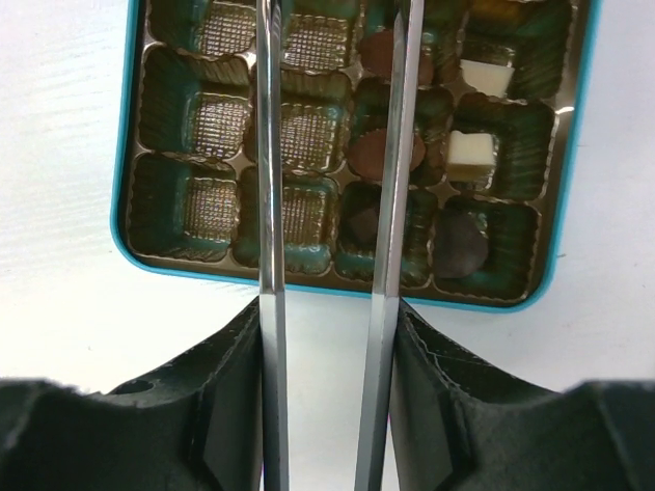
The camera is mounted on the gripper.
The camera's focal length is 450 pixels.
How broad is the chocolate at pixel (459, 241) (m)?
Looks like 0.025 m.
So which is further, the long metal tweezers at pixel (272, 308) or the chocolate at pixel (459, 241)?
Probably the chocolate.
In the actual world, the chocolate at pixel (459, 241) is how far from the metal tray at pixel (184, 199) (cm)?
It comes to 13.7 cm.
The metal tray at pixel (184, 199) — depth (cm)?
The depth is 22.8 cm.
